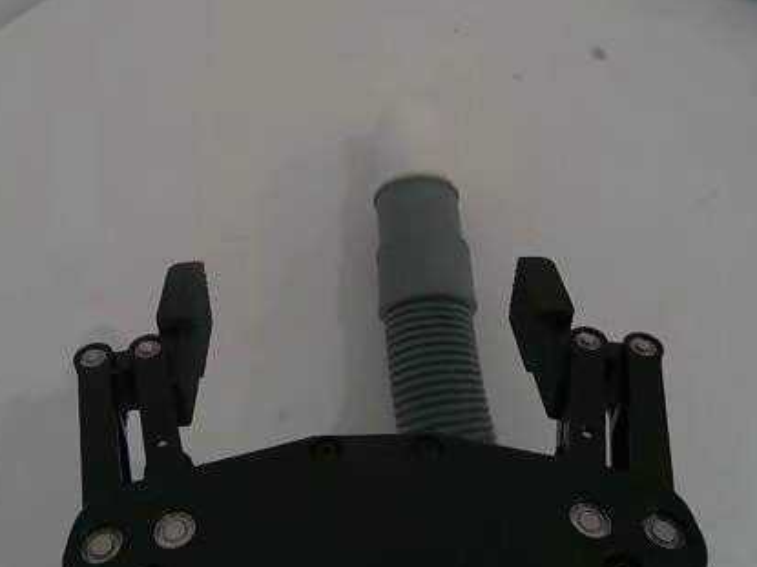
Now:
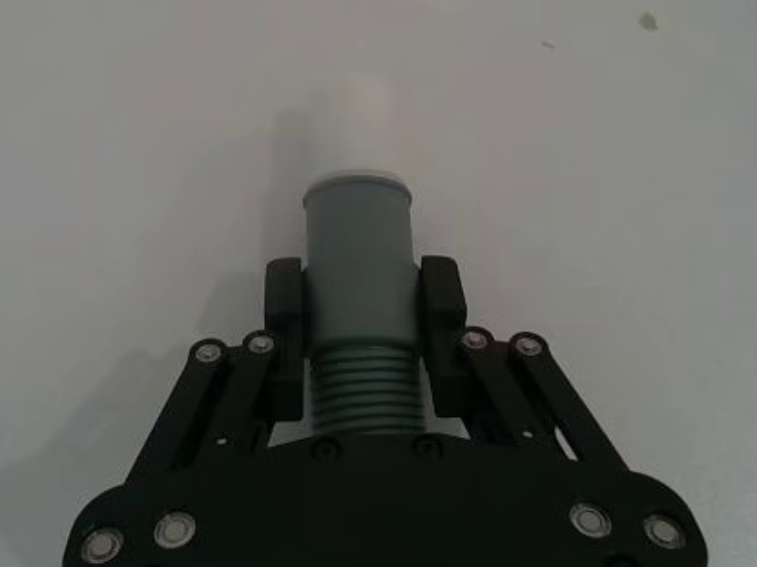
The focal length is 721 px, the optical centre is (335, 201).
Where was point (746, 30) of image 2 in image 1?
[674, 56]
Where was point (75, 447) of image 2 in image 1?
hidden
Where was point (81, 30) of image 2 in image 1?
[148, 92]
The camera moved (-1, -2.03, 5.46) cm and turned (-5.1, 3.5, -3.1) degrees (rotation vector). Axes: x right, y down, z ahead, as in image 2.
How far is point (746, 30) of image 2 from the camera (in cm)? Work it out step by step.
In image 1: (674, 56)
Lens distortion: small
Without the rotation = (674, 56) rotated by (5.1, -3.5, 3.1) degrees = (637, 10)
Shift in x = 637 − 746 = -109 px
Pixels from centre = 637 − 335 = 302 px
Depth = (focal length × move right − pixels from centre × move ahead) / shift = (721 × (-1) − 302 × 5.46) / (-109) = (-721 − 1648.92) / (-109) = -2369.92 / (-109) = 21.7 cm
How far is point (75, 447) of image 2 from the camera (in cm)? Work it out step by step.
In image 1: hidden, so can't triangulate
Depth ≈ 17.0 cm
